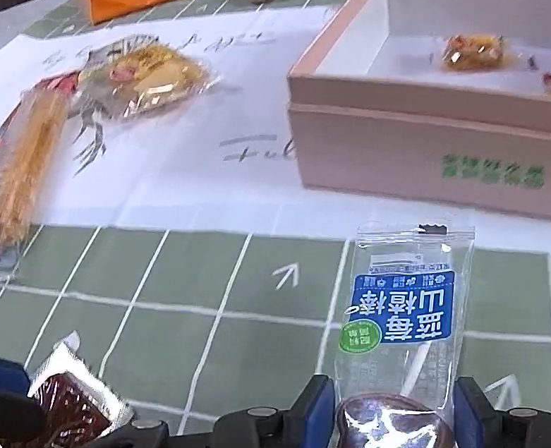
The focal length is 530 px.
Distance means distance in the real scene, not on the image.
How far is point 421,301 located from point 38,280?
228 mm

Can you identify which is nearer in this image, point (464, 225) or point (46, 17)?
point (464, 225)

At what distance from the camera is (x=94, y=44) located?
525 millimetres

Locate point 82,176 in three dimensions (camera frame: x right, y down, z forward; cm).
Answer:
(-13.3, -3.3, 34.2)

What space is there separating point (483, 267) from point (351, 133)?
0.089 m

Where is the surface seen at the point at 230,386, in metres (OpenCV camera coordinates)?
(-0.020, 0.065, 0.208)

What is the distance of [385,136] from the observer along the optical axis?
0.796 ft

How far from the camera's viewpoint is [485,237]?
23.5cm

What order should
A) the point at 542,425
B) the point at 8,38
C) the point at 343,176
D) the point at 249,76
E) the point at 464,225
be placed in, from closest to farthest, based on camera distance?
the point at 542,425, the point at 464,225, the point at 343,176, the point at 249,76, the point at 8,38

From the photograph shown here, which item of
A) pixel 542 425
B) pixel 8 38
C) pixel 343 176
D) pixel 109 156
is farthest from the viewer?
pixel 8 38

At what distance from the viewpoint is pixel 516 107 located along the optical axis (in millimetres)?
203

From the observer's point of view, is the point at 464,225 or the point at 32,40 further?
the point at 32,40

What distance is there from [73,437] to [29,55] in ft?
1.682

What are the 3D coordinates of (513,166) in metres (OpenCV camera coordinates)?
(0.107, -0.028, 0.221)

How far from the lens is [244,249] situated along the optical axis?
26.1 centimetres

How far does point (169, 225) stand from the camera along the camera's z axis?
28.6 cm

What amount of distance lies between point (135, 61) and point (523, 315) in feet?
1.062

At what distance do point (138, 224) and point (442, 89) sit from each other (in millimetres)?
178

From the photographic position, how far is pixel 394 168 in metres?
0.253

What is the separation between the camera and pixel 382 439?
4.50 inches

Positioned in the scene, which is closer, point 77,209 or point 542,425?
point 542,425

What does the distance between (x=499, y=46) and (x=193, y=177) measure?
0.744ft

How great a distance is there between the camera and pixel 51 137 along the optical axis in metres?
0.353
